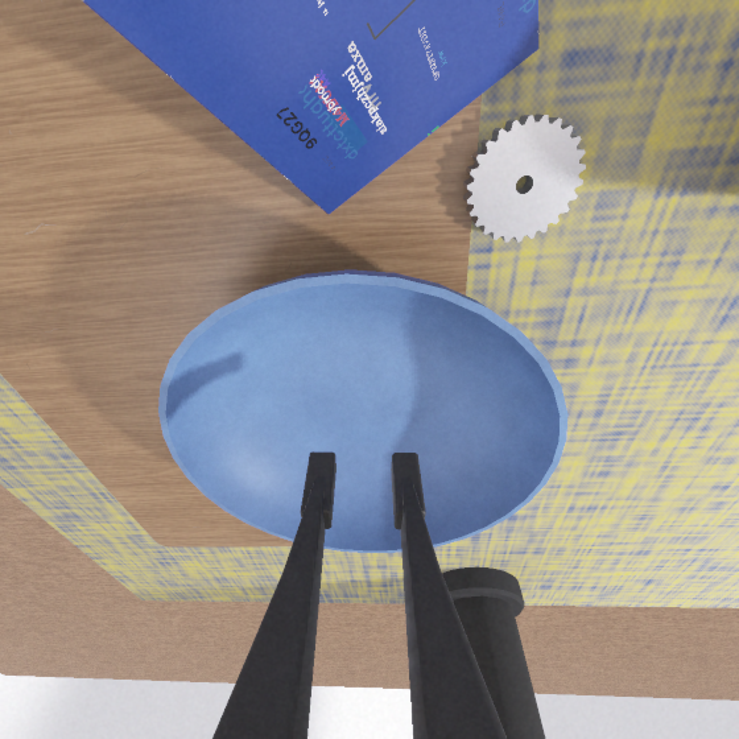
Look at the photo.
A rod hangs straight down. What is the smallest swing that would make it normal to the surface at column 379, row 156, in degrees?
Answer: Approx. 43 deg
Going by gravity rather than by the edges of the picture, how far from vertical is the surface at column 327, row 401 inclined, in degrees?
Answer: Approx. 90 deg
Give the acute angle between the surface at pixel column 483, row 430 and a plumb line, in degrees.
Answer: Approx. 52 deg
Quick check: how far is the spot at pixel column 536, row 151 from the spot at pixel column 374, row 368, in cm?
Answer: Approx. 11.3 centimetres
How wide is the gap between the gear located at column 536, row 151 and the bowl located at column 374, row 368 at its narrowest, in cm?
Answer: Approx. 2.9 centimetres
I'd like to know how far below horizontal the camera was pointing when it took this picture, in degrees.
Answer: Approx. 53 deg
